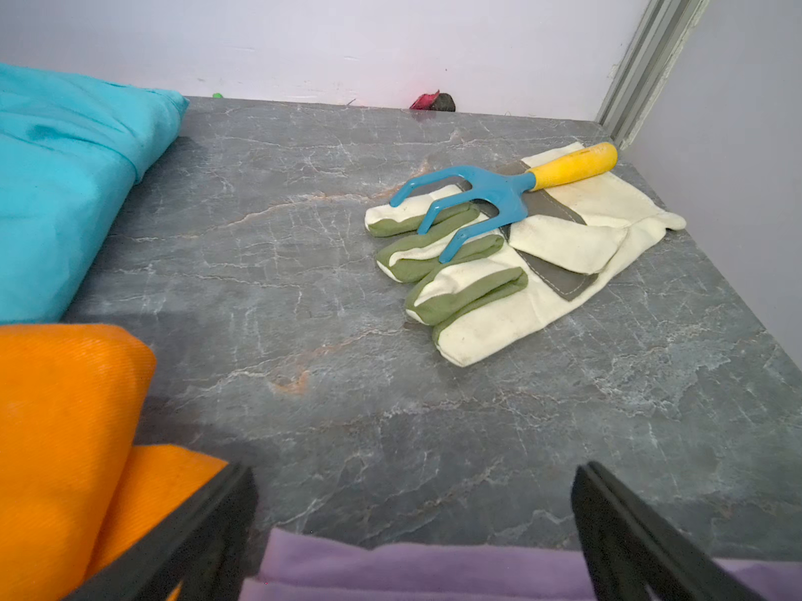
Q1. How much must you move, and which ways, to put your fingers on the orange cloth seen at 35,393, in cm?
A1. left 13.2, up 0.6, forward 2.8

